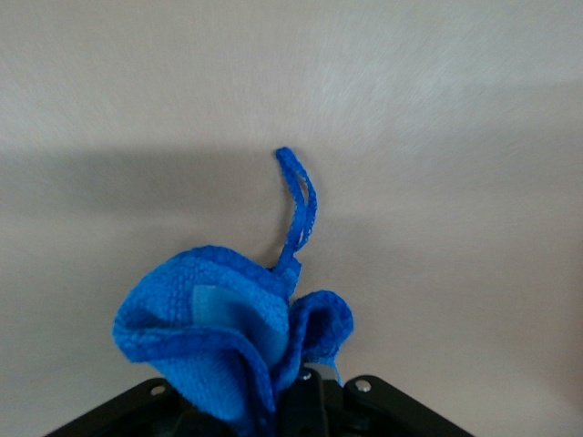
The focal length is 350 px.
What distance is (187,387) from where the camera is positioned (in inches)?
3.67

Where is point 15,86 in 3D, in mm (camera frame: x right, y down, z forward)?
(-109, -52, 137)

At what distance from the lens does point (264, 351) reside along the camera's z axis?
10.7 cm

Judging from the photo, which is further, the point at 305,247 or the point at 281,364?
the point at 305,247

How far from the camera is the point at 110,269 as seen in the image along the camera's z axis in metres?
0.155

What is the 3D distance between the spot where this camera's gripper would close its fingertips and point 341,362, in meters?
0.039

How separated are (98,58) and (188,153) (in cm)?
4.9

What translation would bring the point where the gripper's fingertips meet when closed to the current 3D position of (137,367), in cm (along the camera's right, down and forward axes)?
(-6.4, 1.1, 0.4)

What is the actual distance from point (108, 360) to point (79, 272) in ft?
0.148

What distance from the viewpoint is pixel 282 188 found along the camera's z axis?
0.154m

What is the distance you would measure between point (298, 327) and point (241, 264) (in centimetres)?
4.1

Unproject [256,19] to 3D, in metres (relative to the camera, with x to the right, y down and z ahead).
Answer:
(-0.015, -0.079, 0.138)

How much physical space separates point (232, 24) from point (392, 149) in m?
0.083

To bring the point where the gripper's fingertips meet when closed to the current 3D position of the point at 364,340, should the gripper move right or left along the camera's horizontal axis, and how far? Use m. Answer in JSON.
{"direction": "right", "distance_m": 0.046}

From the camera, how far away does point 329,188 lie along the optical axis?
0.509 ft

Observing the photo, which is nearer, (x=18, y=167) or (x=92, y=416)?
(x=92, y=416)

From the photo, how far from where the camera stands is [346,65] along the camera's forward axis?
0.471ft

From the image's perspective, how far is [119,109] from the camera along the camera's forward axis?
14.1cm

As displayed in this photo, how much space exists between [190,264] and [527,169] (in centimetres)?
15.2

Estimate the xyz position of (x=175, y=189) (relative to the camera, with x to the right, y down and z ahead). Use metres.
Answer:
(-0.050, -0.013, 0.150)

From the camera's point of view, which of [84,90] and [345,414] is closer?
[345,414]

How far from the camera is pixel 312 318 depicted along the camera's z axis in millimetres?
152

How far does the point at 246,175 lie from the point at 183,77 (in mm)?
46

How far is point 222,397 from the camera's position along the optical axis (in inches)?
3.77
